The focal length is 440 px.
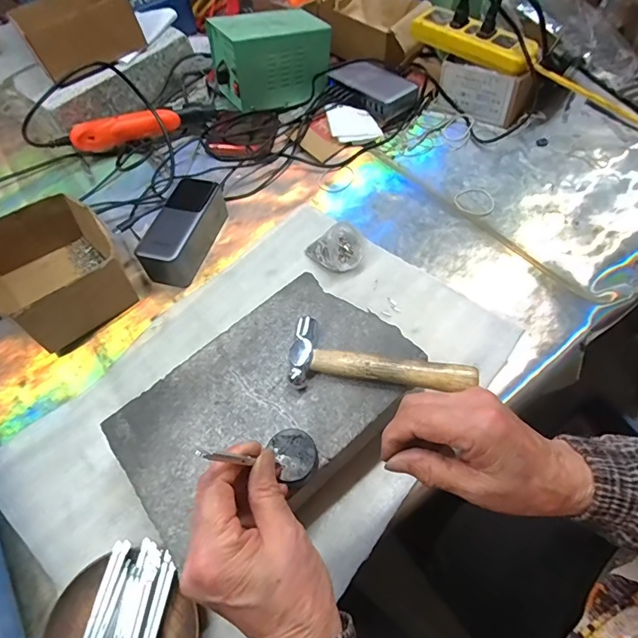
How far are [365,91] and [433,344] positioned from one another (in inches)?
16.17

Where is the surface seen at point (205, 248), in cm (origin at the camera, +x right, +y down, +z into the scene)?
(-14.0, -8.6, 53.3)

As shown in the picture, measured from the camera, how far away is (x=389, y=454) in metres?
0.281

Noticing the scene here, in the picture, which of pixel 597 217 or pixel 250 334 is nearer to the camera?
pixel 250 334

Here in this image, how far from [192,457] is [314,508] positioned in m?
0.110

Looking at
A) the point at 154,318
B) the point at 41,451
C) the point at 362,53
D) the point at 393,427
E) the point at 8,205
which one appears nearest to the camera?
the point at 393,427

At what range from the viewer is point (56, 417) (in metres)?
0.423

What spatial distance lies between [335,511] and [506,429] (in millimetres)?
178

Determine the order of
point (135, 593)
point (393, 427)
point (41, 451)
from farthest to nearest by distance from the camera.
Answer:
point (41, 451) → point (135, 593) → point (393, 427)

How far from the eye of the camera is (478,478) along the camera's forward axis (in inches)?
10.20

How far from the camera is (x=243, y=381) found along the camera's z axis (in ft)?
1.213

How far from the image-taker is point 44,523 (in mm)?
371

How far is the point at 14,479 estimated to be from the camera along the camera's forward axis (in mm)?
386

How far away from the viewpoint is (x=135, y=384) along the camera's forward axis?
0.438m

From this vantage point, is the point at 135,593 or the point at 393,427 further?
the point at 135,593

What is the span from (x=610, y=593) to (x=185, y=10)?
1006mm

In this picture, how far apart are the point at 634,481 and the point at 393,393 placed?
163mm

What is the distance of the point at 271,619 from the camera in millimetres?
220

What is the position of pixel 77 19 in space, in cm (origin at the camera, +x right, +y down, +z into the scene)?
(-32.8, -40.8, 59.2)

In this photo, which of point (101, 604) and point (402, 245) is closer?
point (101, 604)

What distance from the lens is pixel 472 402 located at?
0.266 m

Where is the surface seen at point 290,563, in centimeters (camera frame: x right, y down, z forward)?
(-1.5, 13.2, 23.4)

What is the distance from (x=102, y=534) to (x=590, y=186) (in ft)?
2.157
